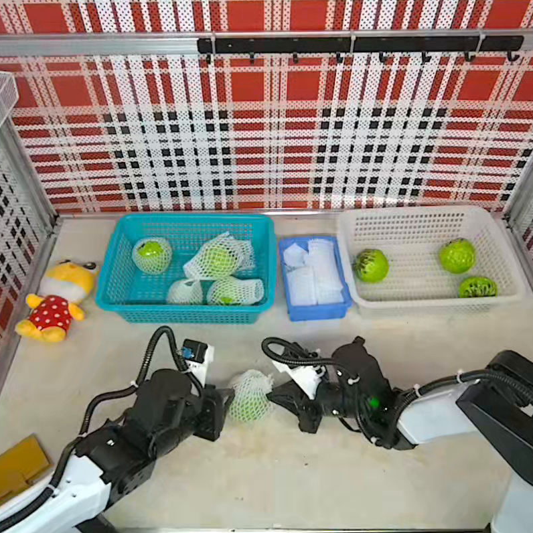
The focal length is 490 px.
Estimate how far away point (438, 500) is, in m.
0.818
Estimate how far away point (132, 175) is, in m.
1.193
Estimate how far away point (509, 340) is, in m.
1.006
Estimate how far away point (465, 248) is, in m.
1.064
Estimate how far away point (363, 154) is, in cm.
116.4
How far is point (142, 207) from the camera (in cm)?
127.9
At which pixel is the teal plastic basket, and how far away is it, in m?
(193, 268), 0.997 m
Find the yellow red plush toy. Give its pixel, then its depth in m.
(69, 283), 1.034 m
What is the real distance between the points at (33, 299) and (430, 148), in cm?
94.1
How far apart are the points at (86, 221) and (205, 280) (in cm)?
44.7
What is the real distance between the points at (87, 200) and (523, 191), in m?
1.080
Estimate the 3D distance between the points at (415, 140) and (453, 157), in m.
0.107
